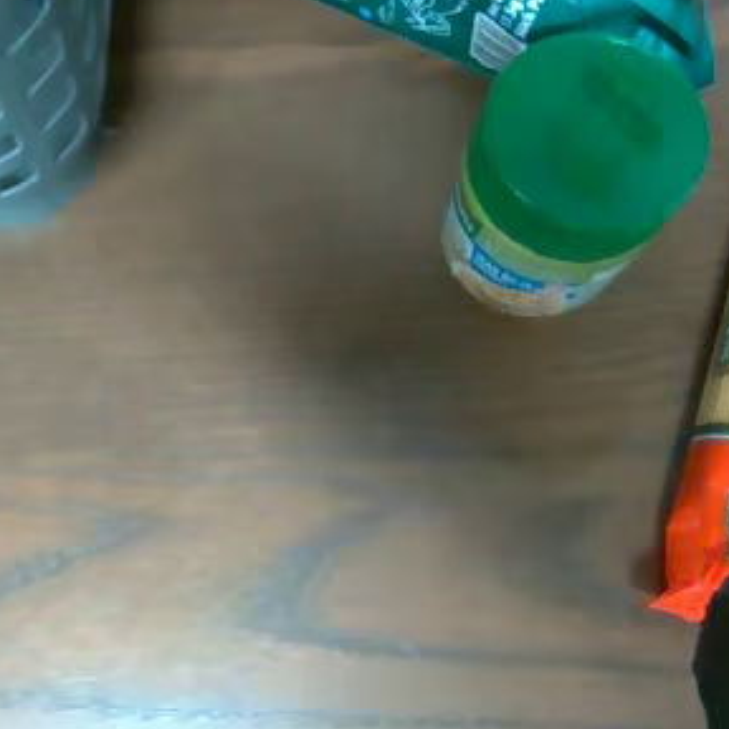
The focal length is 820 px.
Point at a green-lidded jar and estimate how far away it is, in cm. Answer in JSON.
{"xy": [588, 153], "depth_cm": 23.7}
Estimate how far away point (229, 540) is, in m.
0.293
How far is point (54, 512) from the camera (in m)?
0.300
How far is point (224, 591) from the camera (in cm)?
28.8
